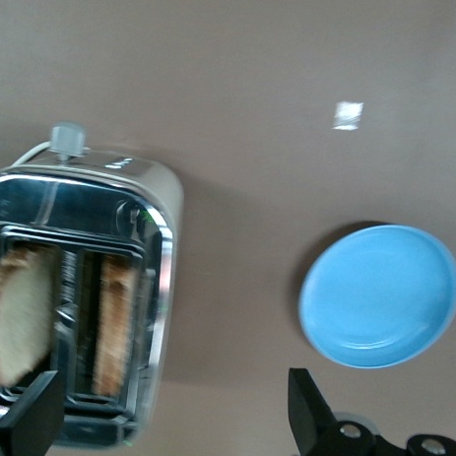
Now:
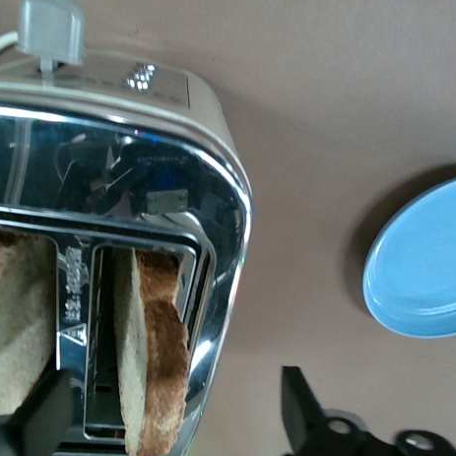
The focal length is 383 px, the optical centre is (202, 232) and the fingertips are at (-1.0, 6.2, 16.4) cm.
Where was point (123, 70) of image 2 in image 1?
[109, 160]
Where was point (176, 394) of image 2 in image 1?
[121, 330]
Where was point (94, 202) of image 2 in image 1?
[83, 225]
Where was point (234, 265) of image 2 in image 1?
[161, 264]
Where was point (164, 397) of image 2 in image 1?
[115, 332]
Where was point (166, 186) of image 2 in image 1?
[123, 217]
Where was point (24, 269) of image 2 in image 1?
[41, 268]
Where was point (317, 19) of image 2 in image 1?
[241, 129]
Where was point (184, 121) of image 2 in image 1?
[132, 183]
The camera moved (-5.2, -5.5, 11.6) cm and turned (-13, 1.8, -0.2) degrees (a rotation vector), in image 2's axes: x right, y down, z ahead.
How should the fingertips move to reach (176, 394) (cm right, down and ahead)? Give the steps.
Same point in image 1: (121, 330)
Lens distortion: small
With the camera's turn undone = (121, 330) rotated by (13, -1.8, 0.2) degrees = (111, 241)
Shift in y = 241 - 394 = -153 px
Pixels from centre = 241 - 232 = 9 px
Depth = (focal length * move down - pixels from centre * move ahead) / shift = (383 * (-5.5) - 9 * 11.6) / (-153) = (-2106.5 - 104.4) / (-153) = -2210.9 / (-153) = 14.5 cm
Right of the camera = (x - centre x) * depth / focal length = (176 - 202) * 14.5 / 383 = -1.0 cm
Down from the camera = (y - centre y) * depth / focal length = (394 - 232) * 14.5 / 383 = 6.1 cm
Offset = (right, down, depth) - fingertips = (-1.0, 6.1, 14.5) - (-1.0, 6.2, 16.4) = (0.0, -0.1, -1.9) cm
Between the fingers? yes
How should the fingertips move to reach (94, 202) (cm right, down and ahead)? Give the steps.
Same point in image 1: (83, 225)
Lens distortion: small
With the camera's turn undone = (83, 225) rotated by (13, -1.8, 0.2) degrees = (66, 135)
Shift in y = 135 - 202 = -67 px
Pixels from centre = 135 - 232 = -97 px
Depth = (focal length * move down - pixels from centre * move ahead) / shift = (383 * (-5.5) - (-97) * 11.6) / (-67) = (-2106.5 - (-1125.2)) / (-67) = -981.3 / (-67) = 14.6 cm
Right of the camera = (x - centre x) * depth / focal length = (94 - 202) * 14.6 / 383 = -4.1 cm
Down from the camera = (y - centre y) * depth / focal length = (202 - 232) * 14.6 / 383 = -1.1 cm
Offset = (right, down, depth) - fingertips = (-4.1, -1.1, 14.6) - (-1.0, 6.2, 16.4) = (-3.1, -7.3, -1.8) cm
Between the fingers? no
